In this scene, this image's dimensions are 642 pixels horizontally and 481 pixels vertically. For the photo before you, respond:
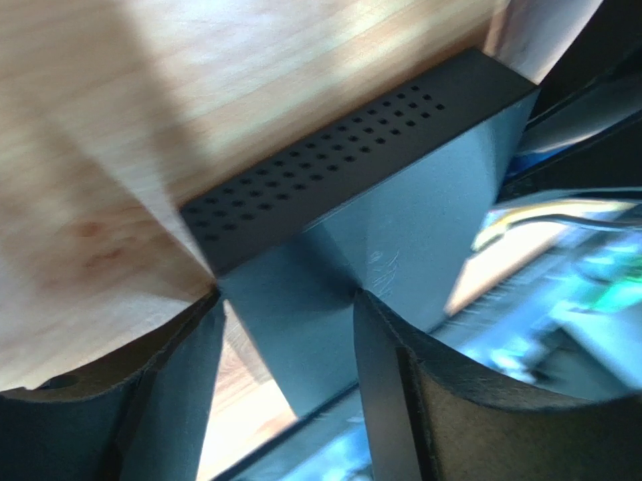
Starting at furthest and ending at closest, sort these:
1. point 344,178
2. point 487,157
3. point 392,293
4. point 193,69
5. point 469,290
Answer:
point 469,290 > point 392,293 > point 487,157 > point 344,178 > point 193,69

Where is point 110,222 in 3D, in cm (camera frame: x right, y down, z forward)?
(-5.0, -0.4, 10.0)

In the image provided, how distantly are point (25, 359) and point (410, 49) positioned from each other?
137 millimetres

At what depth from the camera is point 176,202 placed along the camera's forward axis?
0.354ft

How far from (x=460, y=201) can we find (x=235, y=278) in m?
0.083

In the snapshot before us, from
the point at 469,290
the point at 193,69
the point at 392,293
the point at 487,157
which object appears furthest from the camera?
the point at 469,290

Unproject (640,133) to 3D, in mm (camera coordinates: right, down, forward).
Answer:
(78, -26, 112)

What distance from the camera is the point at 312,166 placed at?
0.115 m

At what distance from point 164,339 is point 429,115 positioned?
0.089 meters

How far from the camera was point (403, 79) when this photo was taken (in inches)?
4.90

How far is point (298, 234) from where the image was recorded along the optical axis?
108mm

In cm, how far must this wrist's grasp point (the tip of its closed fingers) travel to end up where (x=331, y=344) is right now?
4.0

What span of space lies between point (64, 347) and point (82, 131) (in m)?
0.073

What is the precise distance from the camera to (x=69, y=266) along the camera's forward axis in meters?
0.103

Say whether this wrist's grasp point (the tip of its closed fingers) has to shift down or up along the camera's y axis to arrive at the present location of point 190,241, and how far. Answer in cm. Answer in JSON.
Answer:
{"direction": "up", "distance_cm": 2.0}

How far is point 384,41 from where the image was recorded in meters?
0.109

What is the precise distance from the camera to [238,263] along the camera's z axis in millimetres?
104

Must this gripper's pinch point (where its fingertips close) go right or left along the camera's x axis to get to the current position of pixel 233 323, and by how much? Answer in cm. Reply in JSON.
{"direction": "left", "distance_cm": 2.2}

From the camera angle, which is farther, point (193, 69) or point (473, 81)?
point (473, 81)

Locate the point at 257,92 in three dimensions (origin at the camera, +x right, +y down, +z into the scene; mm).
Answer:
(-15, -34, 98)

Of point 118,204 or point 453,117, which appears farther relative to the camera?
point 453,117

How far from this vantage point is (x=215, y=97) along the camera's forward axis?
0.093 meters

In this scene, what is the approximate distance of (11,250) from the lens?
0.090 metres

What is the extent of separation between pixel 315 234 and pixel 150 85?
52mm

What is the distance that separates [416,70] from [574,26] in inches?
2.75

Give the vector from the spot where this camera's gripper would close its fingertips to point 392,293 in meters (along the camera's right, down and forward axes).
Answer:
(0.040, 0.001, 0.026)

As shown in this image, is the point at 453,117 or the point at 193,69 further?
the point at 453,117
